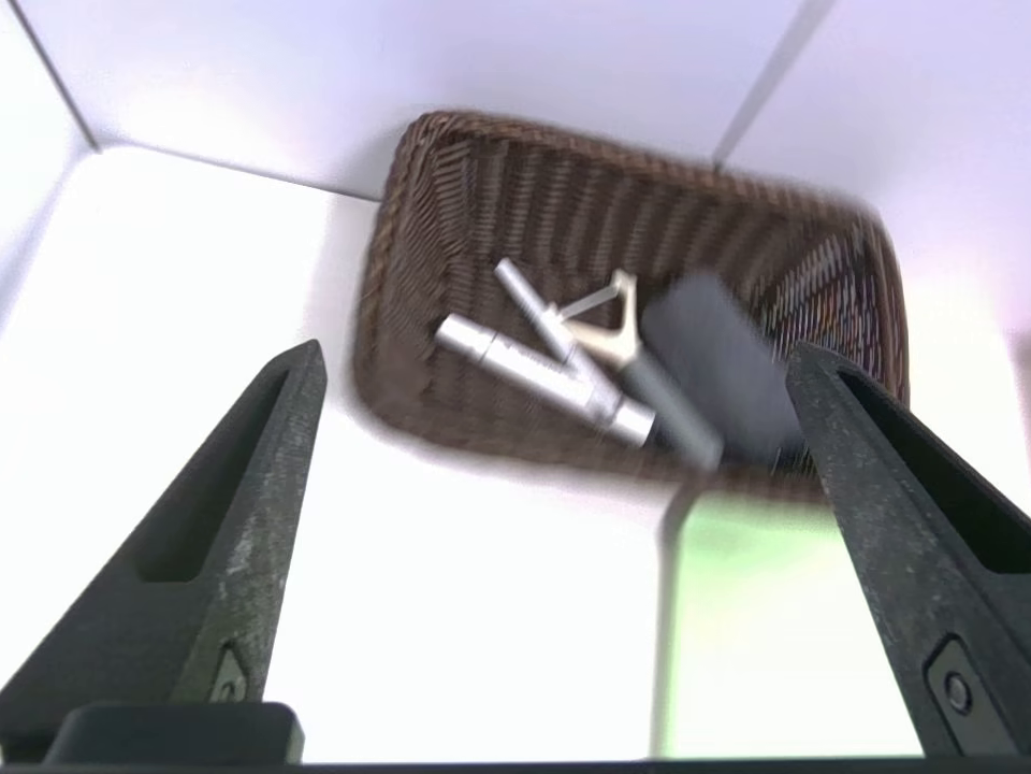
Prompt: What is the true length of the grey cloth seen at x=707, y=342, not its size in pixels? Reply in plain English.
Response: Around 13.6 centimeters, longest side.

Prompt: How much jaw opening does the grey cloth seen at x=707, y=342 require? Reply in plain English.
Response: Maybe 6.4 centimeters.

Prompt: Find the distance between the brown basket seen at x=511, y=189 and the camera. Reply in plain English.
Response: Maybe 44.8 centimeters.

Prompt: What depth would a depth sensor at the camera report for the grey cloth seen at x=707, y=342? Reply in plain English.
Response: The grey cloth seen at x=707, y=342 sits about 46.1 centimeters away.

